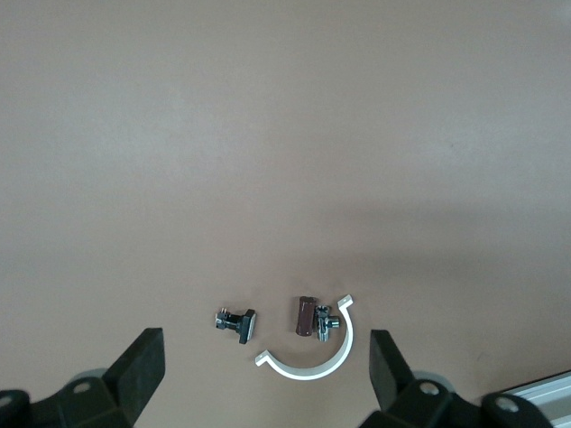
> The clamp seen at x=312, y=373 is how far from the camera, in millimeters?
Roughly 606 mm.
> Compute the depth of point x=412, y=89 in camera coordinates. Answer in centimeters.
Its depth is about 56 cm.
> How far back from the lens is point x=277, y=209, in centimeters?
Close to 58 cm.
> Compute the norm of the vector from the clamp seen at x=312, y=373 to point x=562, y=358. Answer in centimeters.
Straight line: 46 cm.
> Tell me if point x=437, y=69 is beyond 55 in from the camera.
no
